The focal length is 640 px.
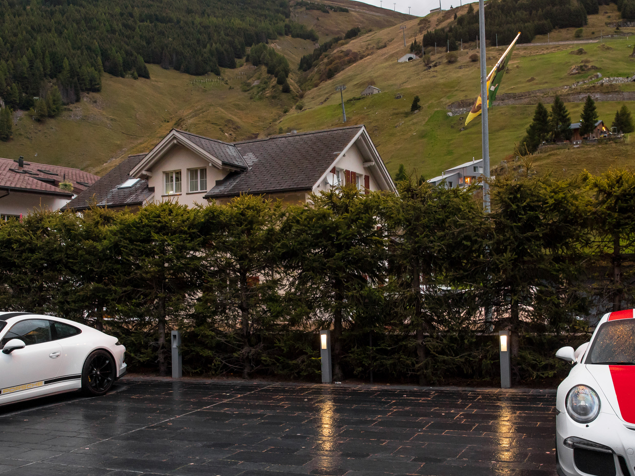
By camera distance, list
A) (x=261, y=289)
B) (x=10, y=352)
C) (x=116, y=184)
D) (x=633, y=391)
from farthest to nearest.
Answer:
(x=116, y=184), (x=261, y=289), (x=10, y=352), (x=633, y=391)

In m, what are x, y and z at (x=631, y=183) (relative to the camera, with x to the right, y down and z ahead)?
(4.47, -0.77, 9.24)

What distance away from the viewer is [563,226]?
9.61 m

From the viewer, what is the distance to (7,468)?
626 centimetres

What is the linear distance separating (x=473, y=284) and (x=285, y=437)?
442 cm

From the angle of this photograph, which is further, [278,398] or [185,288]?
[185,288]

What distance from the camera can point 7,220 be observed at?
1494 cm

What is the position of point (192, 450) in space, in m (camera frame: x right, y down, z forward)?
(-1.34, 2.28, 6.78)

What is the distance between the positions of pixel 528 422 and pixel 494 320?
2811 millimetres

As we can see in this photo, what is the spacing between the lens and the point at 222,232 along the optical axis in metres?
12.1

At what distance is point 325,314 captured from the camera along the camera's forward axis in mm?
11112

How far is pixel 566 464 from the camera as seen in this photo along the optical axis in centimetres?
481

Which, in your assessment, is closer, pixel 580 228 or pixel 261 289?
pixel 580 228

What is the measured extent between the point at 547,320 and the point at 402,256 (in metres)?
2.45

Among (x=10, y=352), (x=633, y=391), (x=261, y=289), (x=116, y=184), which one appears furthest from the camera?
(x=116, y=184)

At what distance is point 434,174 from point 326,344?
68.8 meters

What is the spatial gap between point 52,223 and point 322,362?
6.94 meters

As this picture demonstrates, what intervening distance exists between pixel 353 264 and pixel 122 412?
4.36m

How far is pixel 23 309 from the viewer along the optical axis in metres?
13.9

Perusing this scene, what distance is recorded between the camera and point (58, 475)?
5.94m

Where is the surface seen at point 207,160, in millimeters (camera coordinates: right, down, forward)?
(-6236, -4362, 36729)

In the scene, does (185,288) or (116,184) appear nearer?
(185,288)

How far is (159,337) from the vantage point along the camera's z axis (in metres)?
12.7
